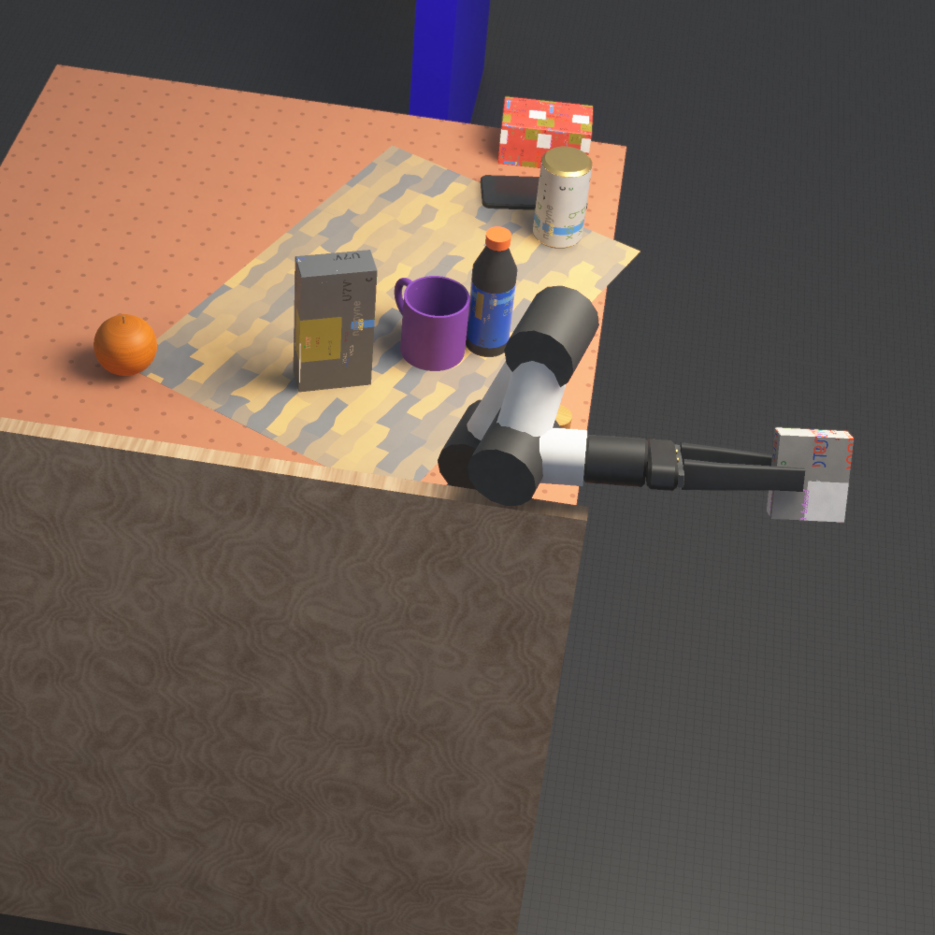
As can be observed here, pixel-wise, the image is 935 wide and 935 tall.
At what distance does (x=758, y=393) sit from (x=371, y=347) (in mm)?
1403

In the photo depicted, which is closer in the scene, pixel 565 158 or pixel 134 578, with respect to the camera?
pixel 134 578

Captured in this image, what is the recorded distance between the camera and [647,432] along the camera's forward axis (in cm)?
339.7

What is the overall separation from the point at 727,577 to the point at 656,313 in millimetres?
684

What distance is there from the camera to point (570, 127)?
2.609 meters

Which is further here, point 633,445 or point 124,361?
point 124,361

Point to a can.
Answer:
[562, 196]

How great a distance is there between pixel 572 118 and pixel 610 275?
0.899ft

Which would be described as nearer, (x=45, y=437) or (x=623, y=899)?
(x=45, y=437)

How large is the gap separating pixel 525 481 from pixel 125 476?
1.388 ft

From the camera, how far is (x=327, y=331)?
2.219 metres

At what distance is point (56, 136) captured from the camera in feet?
8.576

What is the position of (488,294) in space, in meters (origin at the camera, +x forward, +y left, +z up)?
(2.280, -0.025, 0.207)

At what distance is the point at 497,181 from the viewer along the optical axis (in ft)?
8.534

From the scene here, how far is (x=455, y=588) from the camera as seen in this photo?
79.62 inches

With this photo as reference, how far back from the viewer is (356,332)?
223.0cm

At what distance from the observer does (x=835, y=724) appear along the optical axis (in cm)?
294.8

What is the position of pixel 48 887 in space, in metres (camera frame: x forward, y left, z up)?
(2.537, 0.559, -0.561)
